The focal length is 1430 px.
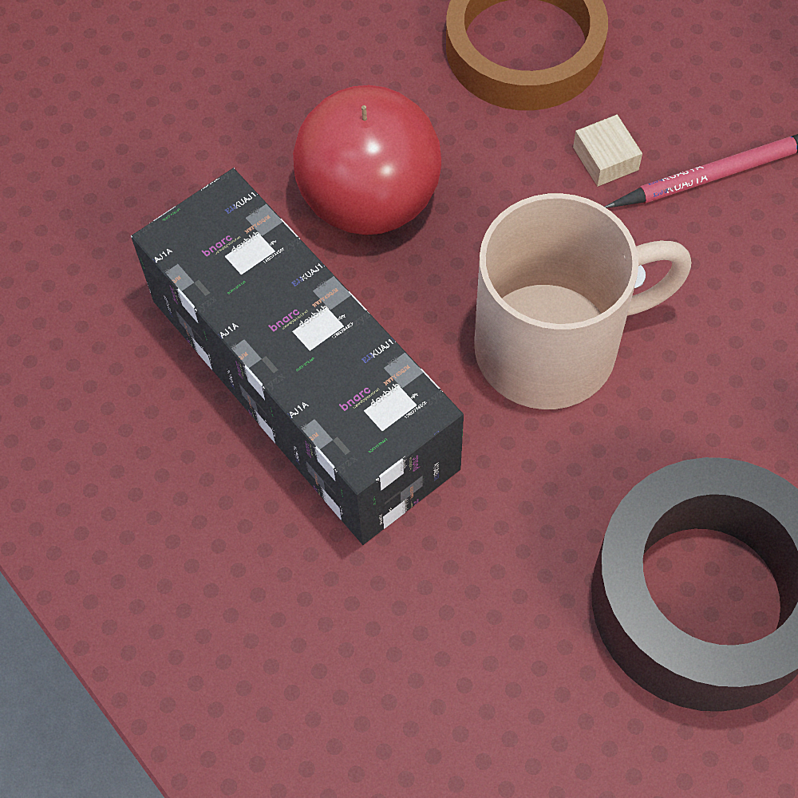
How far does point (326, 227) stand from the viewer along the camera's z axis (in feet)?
2.723

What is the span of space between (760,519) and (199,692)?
0.957ft

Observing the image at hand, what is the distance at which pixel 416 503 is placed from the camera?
0.753 m

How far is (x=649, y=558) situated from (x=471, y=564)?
0.092m

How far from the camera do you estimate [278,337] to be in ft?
2.355

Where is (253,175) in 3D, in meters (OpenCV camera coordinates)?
(-0.086, -0.132, 0.846)

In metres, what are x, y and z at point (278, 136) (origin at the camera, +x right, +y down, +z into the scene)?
(-0.072, -0.158, 0.858)

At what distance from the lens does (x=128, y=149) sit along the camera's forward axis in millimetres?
856

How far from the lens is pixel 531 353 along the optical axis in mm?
723

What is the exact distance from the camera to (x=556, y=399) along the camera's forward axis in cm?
76.5

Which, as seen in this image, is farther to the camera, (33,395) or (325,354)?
(33,395)

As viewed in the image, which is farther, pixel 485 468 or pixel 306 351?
pixel 485 468

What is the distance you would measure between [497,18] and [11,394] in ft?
1.238

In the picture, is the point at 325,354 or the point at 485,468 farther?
the point at 485,468

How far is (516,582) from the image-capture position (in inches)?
28.91

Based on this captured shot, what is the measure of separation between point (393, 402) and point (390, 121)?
0.544 ft

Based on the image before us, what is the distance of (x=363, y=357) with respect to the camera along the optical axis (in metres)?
0.712
